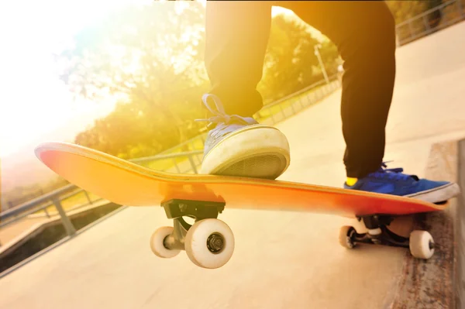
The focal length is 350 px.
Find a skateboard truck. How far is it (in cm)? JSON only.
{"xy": [387, 236], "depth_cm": 75.4}
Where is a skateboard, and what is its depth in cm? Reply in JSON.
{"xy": [230, 195], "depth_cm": 60.4}
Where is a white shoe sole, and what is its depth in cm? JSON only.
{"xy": [249, 153], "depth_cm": 56.0}
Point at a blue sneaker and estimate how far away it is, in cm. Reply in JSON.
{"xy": [406, 186], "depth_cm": 77.8}
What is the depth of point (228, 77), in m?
0.650
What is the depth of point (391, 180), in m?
0.775
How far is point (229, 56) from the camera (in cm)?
62.5
